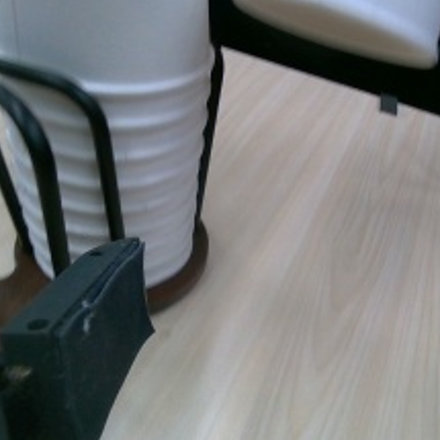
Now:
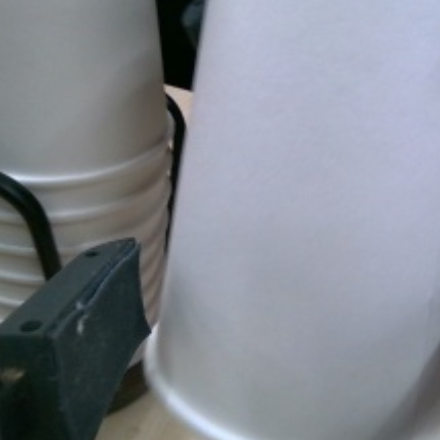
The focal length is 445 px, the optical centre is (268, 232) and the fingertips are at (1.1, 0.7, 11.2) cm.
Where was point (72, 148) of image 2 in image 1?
[133, 62]
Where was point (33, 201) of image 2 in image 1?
[98, 110]
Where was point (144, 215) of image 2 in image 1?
[186, 131]
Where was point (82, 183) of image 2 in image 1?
[140, 95]
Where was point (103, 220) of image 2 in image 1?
[153, 133]
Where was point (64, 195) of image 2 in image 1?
[124, 106]
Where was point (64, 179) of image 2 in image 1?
[125, 90]
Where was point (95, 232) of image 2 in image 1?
[145, 144]
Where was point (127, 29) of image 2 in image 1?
out of view
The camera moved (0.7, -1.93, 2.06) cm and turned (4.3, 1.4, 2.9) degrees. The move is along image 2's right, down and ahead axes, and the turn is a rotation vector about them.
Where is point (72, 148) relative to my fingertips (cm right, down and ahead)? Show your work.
Same point in image 1: (133, 62)
Lens distortion: small
With the camera's turn undone = (133, 62) rotated by (-4.3, -1.4, -2.9) degrees = (117, 105)
Parallax in x = 117 - 72 = 45 px
Pixels from centre = 117 - 268 = -151 px
Depth = (focal length × move right - pixels from centre × move ahead) / parallax = (445 × 0.7 - (-151) × 2.06) / 45 = (311.5 - (-311.06)) / 45 = 622.56 / 45 = 13.8 cm
Right of the camera = (x - centre x) × depth / focal length = (72 - 268) × 13.8 / 445 = -6.1 cm
Down from the camera = (y - centre y) × depth / focal length = (148 - 232) × 13.8 / 445 = -2.6 cm
From the fingertips = (right, down, depth) - fingertips = (-6.1, -2.6, 13.8) - (1.1, 0.7, 11.2) = (-7.2, -3.3, 2.6) cm
If I closed now, would that point be between the fingertips? no
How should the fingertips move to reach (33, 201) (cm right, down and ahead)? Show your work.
Same point in image 1: (98, 110)
Lens distortion: small
With the camera's turn undone = (98, 110) rotated by (-4.3, -1.4, -2.9) degrees = (83, 153)
Parallax in x = 83 - 33 = 50 px
Pixels from centre = 83 - 268 = -185 px
Depth = (focal length × move right - pixels from centre × move ahead) / parallax = (445 × 0.7 - (-185) × 2.06) / 50 = (311.5 - (-381.1)) / 50 = 692.6 / 50 = 13.9 cm
Right of the camera = (x - centre x) × depth / focal length = (33 - 268) × 13.9 / 445 = -7.3 cm
Down from the camera = (y - centre y) × depth / focal length = (201 - 232) × 13.9 / 445 = -1.0 cm
From the fingertips = (right, down, depth) - fingertips = (-7.3, -1.0, 13.9) - (1.1, 0.7, 11.2) = (-8.4, -1.7, 2.7) cm
If I closed now, would that point be between the fingertips? no
